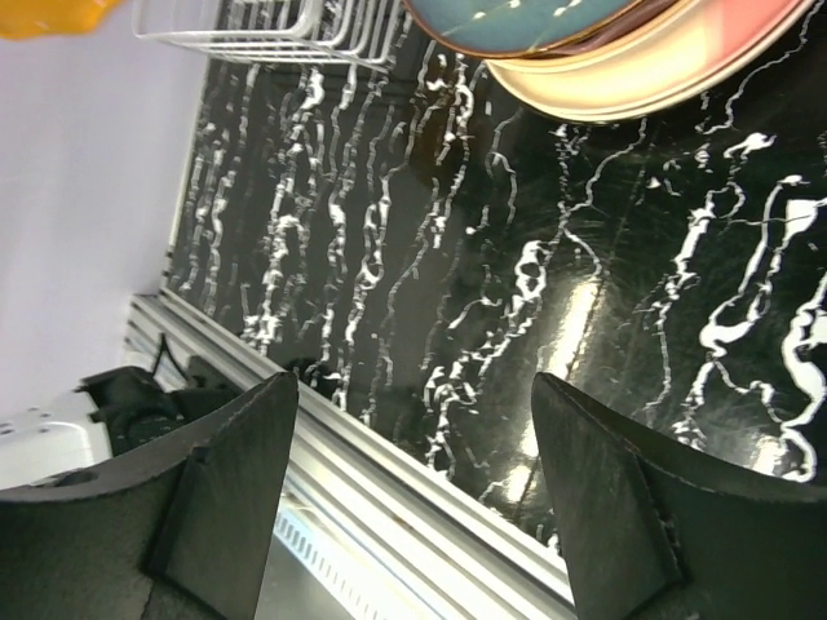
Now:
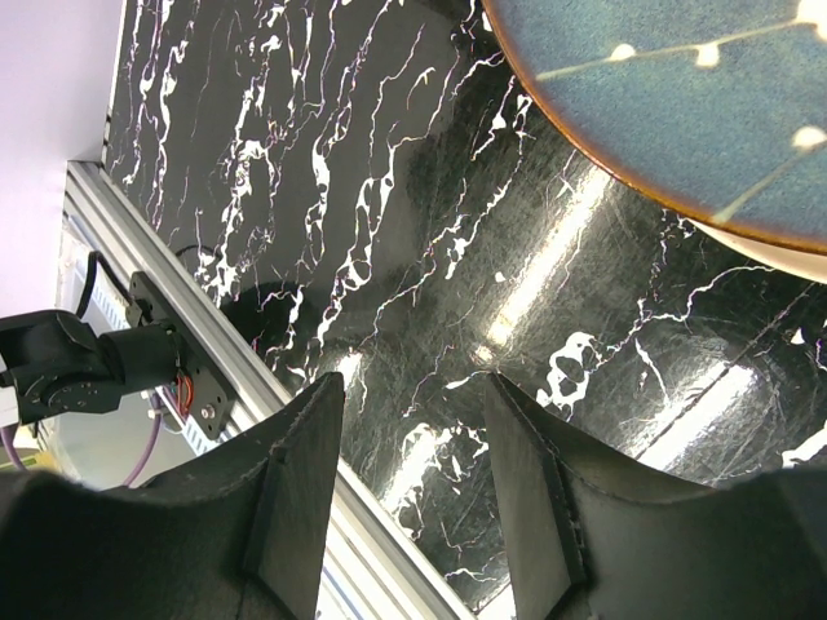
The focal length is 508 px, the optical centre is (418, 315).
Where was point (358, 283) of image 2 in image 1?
[373, 281]
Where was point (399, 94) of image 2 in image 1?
[385, 145]
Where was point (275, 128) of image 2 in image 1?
[301, 200]
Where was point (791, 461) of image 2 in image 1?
[682, 262]
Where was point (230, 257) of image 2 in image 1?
[272, 309]
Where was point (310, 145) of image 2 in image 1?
[327, 200]
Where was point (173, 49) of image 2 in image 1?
[222, 179]
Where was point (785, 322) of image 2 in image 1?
[645, 177]
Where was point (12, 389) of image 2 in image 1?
[102, 425]
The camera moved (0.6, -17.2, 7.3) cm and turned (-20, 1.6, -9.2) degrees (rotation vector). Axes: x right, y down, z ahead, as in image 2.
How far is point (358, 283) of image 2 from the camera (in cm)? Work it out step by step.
In image 1: (373, 281)
Lens distortion: small
With the camera's turn undone = (373, 281) rotated by (20, -1.6, 9.2) degrees = (376, 82)
Shift in y = 82 - 283 = -201 px
Pixels from centre = 82 - 315 = -233 px
Depth = (focal length * move down - pixels from centre * move ahead) / shift = (508 * (-17.2) - (-233) * 7.3) / (-201) = (-8737.6 - (-1700.9)) / (-201) = -7036.7 / (-201) = 35.0 cm
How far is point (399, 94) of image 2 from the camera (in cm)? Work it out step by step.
In image 1: (385, 145)
Lens distortion: small
With the camera's turn undone = (385, 145) rotated by (20, -1.6, 9.2) degrees = (412, -94)
Shift in y = -94 - 94 = -188 px
Pixels from centre = -94 - 315 = -409 px
Depth = (focal length * move down - pixels from centre * move ahead) / shift = (508 * (-17.2) - (-409) * 7.3) / (-188) = (-8737.6 - (-2985.7)) / (-188) = -5751.9 / (-188) = 30.6 cm
